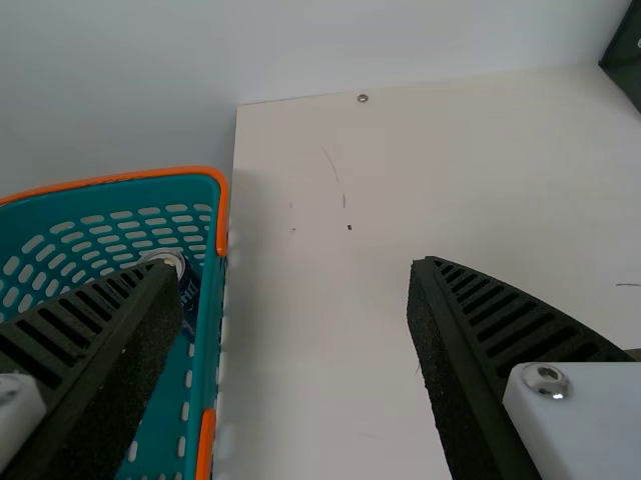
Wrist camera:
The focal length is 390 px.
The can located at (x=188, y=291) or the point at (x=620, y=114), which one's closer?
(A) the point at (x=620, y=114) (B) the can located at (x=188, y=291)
B
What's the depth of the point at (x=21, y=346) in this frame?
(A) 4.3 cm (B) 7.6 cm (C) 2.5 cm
B
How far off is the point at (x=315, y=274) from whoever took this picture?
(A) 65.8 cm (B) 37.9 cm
B
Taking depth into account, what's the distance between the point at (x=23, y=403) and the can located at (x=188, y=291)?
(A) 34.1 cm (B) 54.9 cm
A
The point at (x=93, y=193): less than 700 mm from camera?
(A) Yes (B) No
A
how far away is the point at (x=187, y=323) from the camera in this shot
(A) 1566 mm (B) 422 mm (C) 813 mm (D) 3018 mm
B
